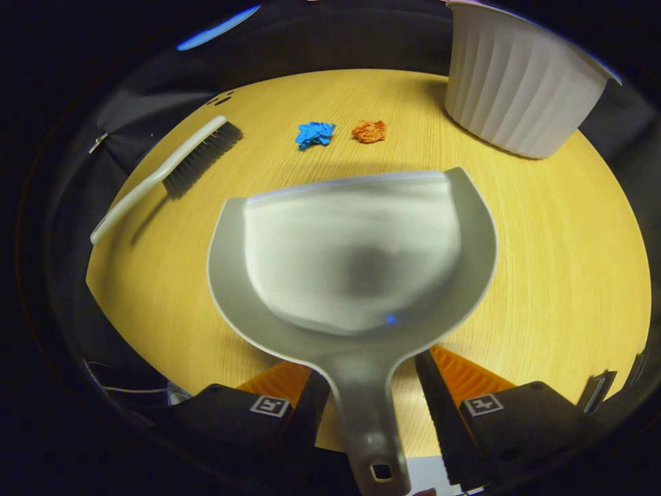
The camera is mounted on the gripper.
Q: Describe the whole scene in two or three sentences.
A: A light wooden table with a rounded edge is seen through a wide-angle lens, with dark material around it. A pale grey dustpan fills the middle of the view, with a white-handled brush to the left and a ribbed white bin at the upper right. Beyond the dustpan lie two small crumpled scraps, one blue and one orange.
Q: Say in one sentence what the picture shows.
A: A wide-angle view from a gripper shows a dustpan over a wooden table with a brush, two crumpled scraps and a white bin.
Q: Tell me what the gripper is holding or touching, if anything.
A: The gripper is holding a grey dustpan by its handle.
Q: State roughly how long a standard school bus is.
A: A full-size school bus is roughly 11 to 12 metres long.
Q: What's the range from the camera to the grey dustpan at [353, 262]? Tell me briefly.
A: The grey dustpan at [353, 262] sits 170 millimetres from the camera.
